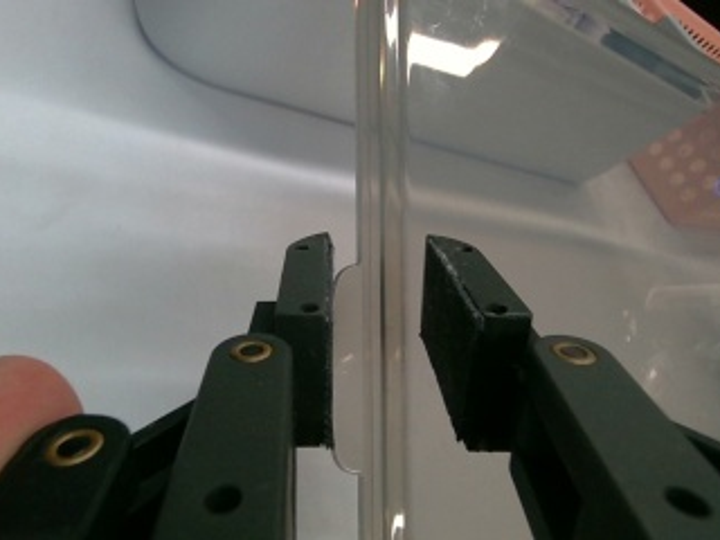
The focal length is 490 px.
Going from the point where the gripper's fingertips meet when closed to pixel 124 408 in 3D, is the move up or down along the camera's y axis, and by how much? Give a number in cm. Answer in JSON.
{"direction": "down", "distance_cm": 2.6}

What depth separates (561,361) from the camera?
0.072 meters

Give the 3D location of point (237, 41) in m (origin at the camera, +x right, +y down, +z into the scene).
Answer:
(-0.044, -0.081, 0.170)

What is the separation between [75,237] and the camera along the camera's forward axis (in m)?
0.127

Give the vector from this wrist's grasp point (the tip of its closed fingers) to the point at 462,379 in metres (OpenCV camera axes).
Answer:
(0.015, 0.011, -0.029)

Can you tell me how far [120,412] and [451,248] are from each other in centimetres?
8.6

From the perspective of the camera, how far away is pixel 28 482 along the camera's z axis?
0.049 m

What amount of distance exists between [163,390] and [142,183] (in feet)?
0.213

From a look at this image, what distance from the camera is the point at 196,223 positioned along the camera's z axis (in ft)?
0.493

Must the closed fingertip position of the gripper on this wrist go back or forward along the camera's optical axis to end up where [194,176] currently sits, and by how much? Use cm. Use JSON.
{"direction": "forward", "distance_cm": 4.5}

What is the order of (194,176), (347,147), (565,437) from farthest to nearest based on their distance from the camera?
(347,147), (194,176), (565,437)

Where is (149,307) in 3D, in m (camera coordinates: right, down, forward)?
(-0.057, 0.010, 0.129)

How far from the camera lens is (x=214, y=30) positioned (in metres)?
0.165

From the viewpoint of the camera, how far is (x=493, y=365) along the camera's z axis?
0.265 ft

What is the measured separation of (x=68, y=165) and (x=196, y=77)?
2.62 inches

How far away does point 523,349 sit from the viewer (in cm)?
8.0

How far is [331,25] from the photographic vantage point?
0.563 ft

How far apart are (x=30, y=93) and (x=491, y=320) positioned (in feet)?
0.483

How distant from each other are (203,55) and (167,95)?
20 millimetres

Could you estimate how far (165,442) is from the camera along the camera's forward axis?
6.3cm

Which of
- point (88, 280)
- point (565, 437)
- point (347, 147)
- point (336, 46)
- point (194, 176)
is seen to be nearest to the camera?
point (565, 437)

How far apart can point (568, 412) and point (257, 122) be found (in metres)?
0.161

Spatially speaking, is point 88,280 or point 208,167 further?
point 208,167

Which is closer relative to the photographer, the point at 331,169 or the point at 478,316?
the point at 478,316

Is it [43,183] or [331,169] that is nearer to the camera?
[43,183]

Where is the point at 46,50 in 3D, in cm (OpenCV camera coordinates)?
(-10.1, -7.0, 15.0)

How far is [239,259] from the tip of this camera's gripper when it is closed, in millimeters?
57
